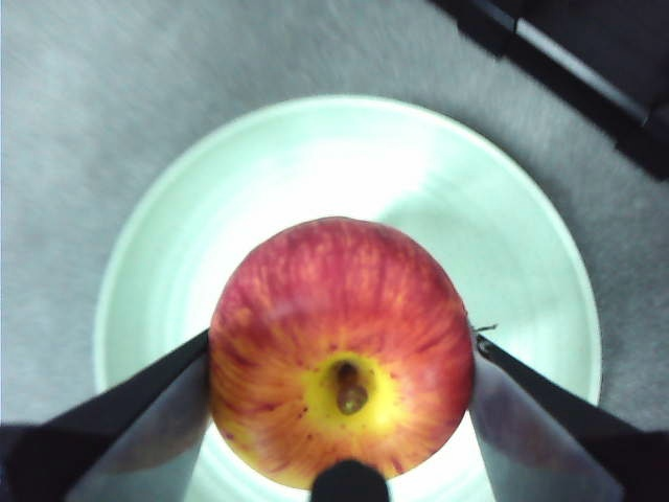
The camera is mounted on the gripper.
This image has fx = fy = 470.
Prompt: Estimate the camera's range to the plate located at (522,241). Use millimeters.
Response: 183 millimeters

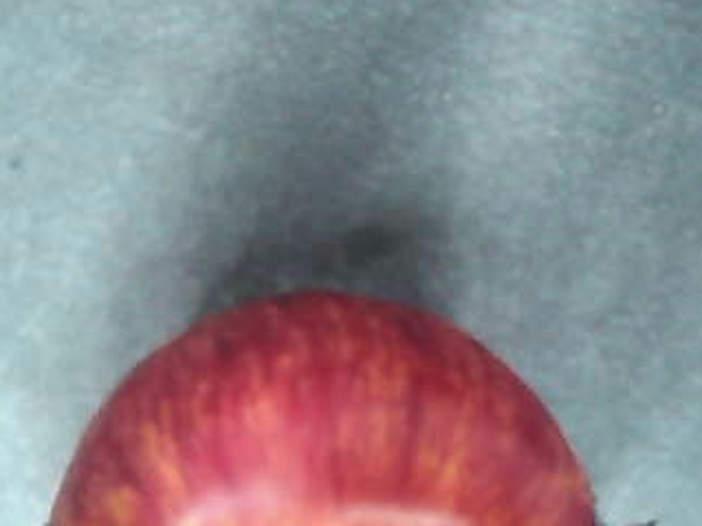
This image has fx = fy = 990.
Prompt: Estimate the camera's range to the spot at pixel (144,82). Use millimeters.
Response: 161 millimeters

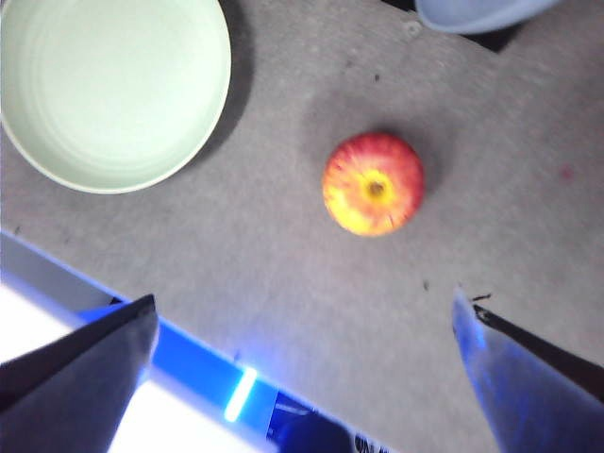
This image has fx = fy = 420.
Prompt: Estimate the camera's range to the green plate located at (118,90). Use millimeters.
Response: 348 millimeters

